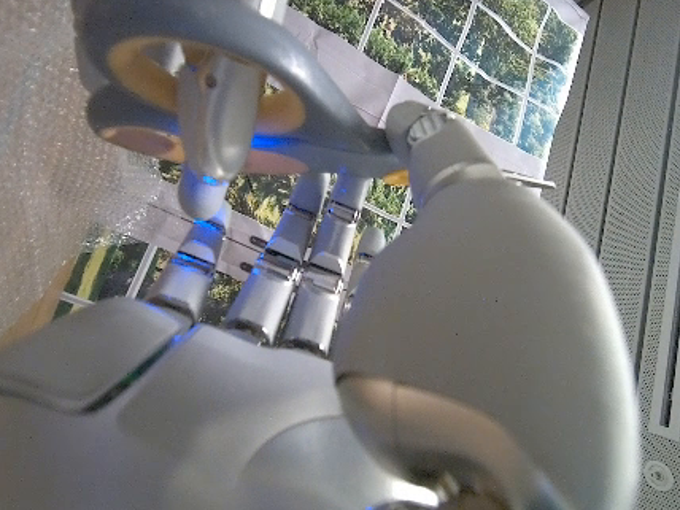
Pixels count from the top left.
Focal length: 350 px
<question>What's the depth to the point at x=677, y=391 (millimetres)? Just the number.</question>
<answer>981</answer>
<question>Can you tell how far the point at x=369, y=8 is from the camera (millimetres)? Just the number.</question>
<answer>724</answer>
<question>camera to the point at x=615, y=59 distance pls
I need it in millimetres. Just the number.</question>
<answer>1536</answer>
<question>Who's closer to the camera, the point at x=464, y=5 or the point at x=661, y=367?</question>
<answer>point at x=464, y=5</answer>
<question>Need to know if the point at x=0, y=305 is further from the camera than the point at x=579, y=96.</question>
<answer>Nope.</answer>
<question>If I drew a straight line from the point at x=369, y=8 to the point at x=615, y=59, how long would it be (millimetres)? Just the number.</question>
<answer>1465</answer>
